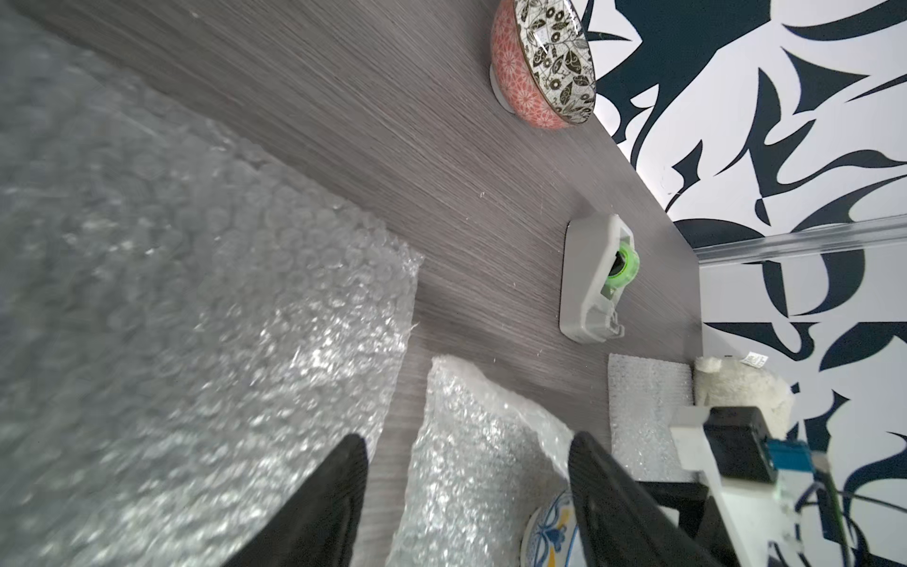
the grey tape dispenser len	118 millimetres
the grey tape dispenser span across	63 millimetres
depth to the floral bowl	302 millimetres
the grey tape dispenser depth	296 millimetres
